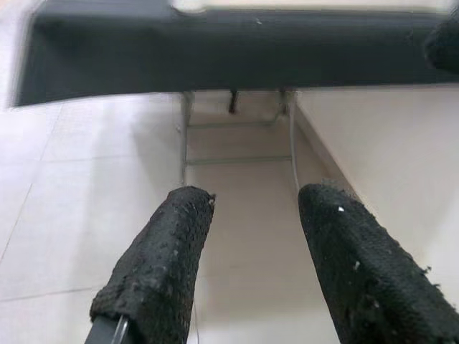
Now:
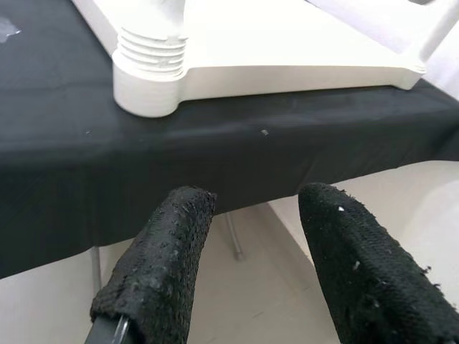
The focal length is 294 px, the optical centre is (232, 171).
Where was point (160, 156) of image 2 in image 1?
[174, 26]
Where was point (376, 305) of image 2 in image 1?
on the gripper
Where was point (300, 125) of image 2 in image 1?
[280, 23]
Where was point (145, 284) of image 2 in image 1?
on the gripper
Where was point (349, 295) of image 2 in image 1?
on the gripper
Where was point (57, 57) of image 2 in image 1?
out of view
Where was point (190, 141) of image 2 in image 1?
[194, 21]
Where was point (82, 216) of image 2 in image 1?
[135, 62]
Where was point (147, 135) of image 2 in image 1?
[169, 16]
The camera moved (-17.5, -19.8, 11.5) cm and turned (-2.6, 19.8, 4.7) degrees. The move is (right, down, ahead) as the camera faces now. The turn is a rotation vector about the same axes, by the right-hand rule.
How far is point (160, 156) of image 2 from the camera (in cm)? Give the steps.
Same point in image 1: (174, 26)
Lens distortion: small
With the camera's turn undone = (174, 26) rotated by (2.6, -19.8, -4.7) degrees = (37, -4)
Shift in y = -4 − 156 = -160 px
Pixels from centre = -4 − 171 = -175 px
Depth = (focal length × move down − pixels from centre × move ahead) ÷ shift = (294 × (-19.8) − (-175) × 11.5) ÷ (-160) = (-5821.2 − (-2012.5)) ÷ (-160) = -3808.7 ÷ (-160) = 23.8 cm
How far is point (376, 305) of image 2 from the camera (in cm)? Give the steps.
Same point in image 1: it moves with the camera, so can't triangulate
Depth by eye ≈ 5.8 cm
